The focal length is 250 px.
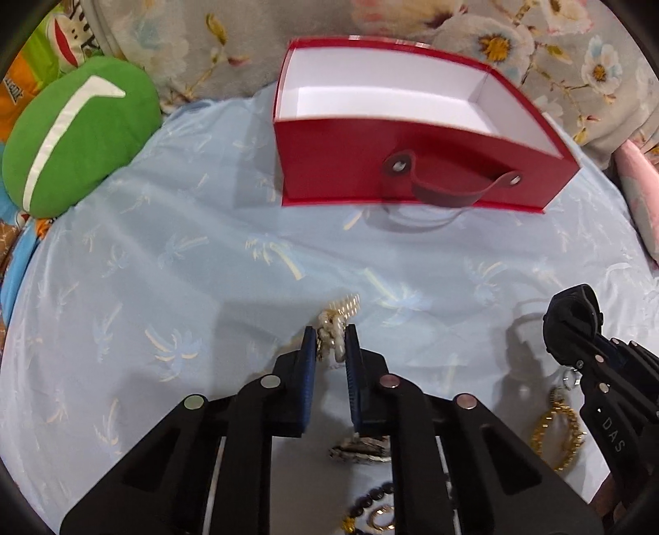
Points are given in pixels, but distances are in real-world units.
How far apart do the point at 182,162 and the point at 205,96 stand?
0.709 feet

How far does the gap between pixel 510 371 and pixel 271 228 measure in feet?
0.733

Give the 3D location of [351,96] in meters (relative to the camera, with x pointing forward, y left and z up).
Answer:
(0.311, -0.033, 0.250)

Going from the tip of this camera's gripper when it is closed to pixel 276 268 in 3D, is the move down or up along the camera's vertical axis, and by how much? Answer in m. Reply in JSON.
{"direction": "up", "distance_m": 0.034}

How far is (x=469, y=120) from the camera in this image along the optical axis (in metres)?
0.304

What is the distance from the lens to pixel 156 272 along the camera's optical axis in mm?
182

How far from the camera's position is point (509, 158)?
169 mm

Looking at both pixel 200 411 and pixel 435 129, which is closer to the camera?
pixel 200 411

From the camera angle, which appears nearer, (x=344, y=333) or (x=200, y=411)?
(x=200, y=411)

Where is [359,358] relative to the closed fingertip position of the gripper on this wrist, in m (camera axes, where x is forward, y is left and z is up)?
(-0.037, -0.012, -0.001)

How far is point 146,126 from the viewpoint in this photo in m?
0.324

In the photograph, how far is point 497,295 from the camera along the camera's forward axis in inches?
6.84

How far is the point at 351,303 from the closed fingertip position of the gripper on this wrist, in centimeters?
4.0

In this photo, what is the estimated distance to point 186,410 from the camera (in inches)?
2.38

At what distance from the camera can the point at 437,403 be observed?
7.1 cm

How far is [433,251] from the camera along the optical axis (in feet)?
0.648

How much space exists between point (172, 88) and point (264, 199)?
39.0cm

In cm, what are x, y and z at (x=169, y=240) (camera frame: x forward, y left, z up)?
(20.1, 14.8, 2.4)

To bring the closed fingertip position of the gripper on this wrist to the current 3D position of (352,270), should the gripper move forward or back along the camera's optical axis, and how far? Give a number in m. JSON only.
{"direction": "forward", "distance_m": 0.055}

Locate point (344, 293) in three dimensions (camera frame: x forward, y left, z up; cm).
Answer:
(17.5, -1.1, -1.8)

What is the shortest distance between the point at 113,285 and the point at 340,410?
22.2cm

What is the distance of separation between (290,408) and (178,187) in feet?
0.901

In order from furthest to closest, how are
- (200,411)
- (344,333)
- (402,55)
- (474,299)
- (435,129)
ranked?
(402,55), (474,299), (435,129), (344,333), (200,411)

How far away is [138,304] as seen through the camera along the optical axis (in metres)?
0.165

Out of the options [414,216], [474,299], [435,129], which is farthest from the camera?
[414,216]

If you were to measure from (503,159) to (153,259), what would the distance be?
32.6cm

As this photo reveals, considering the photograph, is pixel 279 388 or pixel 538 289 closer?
pixel 279 388
